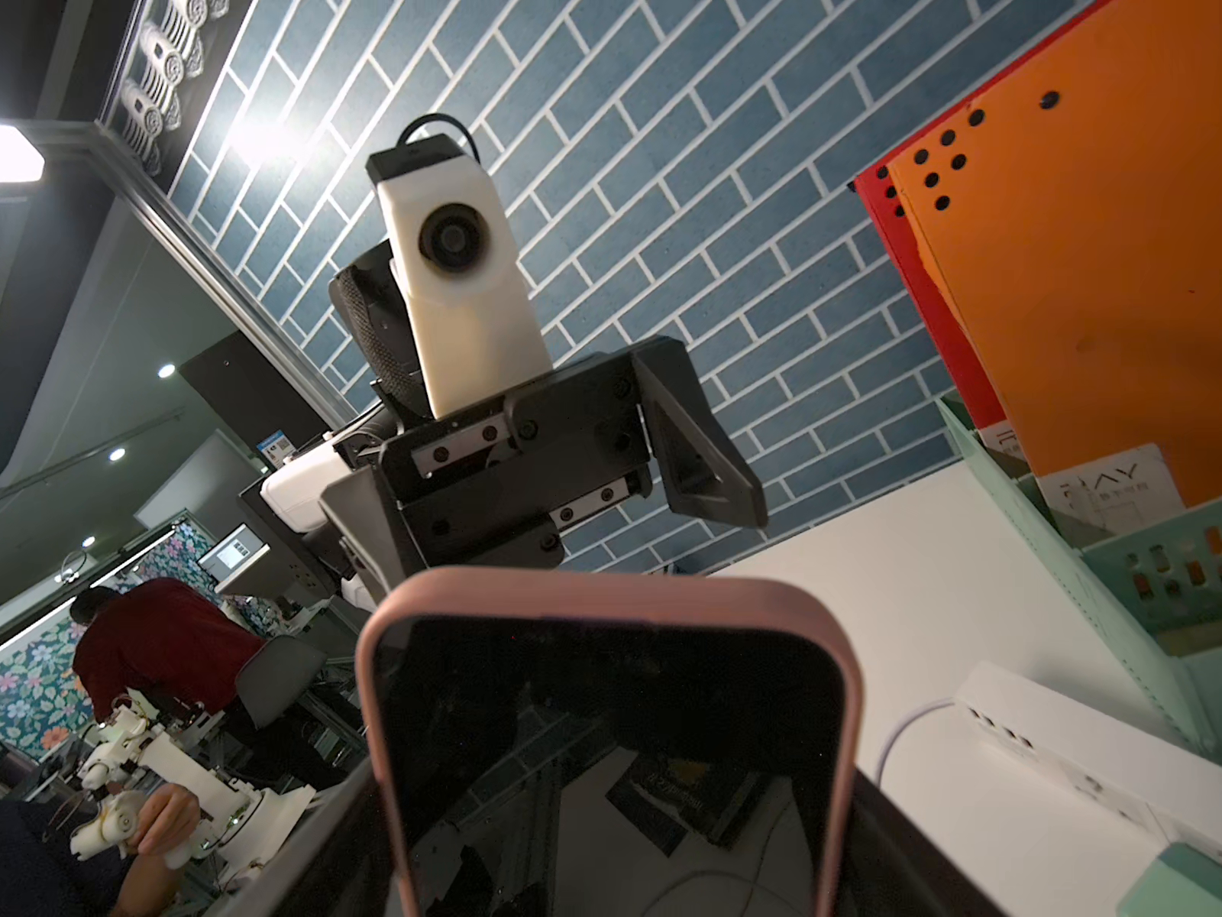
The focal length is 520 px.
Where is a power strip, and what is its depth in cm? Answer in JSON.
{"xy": [1187, 800], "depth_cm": 22.8}
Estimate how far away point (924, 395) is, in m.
0.58
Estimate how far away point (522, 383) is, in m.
0.20
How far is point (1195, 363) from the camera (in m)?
0.29
